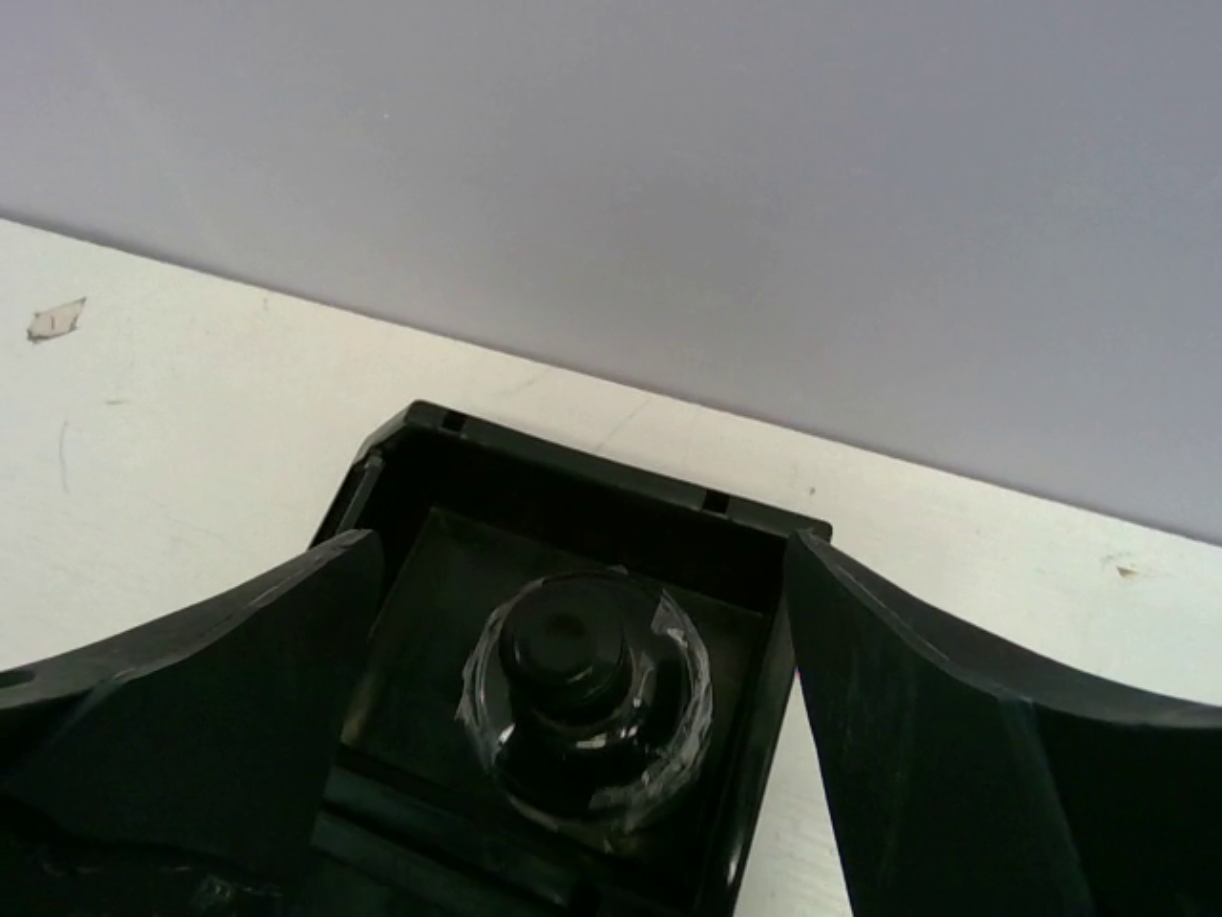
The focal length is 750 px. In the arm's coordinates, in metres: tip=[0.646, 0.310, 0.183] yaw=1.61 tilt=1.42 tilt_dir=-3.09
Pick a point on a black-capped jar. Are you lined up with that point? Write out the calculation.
Black-capped jar: at (583, 698)
Going straight down, the gripper lands at: (594, 603)
Gap right in the image ≈ 0.000 m
Gap up in the image ≈ -0.026 m
Image right, in the arm's axes = (cos(yaw), sin(yaw)) = (cos(1.61), sin(1.61)) = (-0.039, 0.999)
Image up, in the arm's axes = (-sin(yaw), cos(yaw)) = (-0.999, -0.039)
Move = gap right × image right + gap up × image up = 0.000 × (-0.039, 0.999) + (-0.026) × (-0.999, -0.039) = (0.026, 0.001) m
Target = tip + move = (0.646, 0.310) + (0.026, 0.001) = (0.672, 0.311) m
Length of the move = √(0.026² + 0.001²) = 0.026 m
Lined up (within 0.02 m)? 0.026 ≥ 0.02, so no
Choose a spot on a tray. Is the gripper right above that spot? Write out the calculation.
Tray: at (558, 501)
Going straight down, the gripper lands at: (594, 603)
Gap right in the image ≈ -0.020 m
Gap up in the image ≈ 0.060 m
Image right, in the arm's axes = (cos(yaw), sin(yaw)) = (cos(1.61), sin(1.61)) = (-0.039, 0.999)
Image up, in the arm's axes = (-sin(yaw), cos(yaw)) = (-0.999, -0.039)
Move = gap right × image right + gap up × image up = -0.020 × (-0.039, 0.999) + 0.060 × (-0.999, -0.039) = (-0.059, -0.022) m
Target = tip + move = (0.646, 0.310) + (-0.059, -0.022) = (0.587, 0.288) m
Length of the move = √((-0.059)² + (-0.022)²) = 0.063 m
Lined up (within 0.02 m)? 0.063 ≥ 0.02, so no
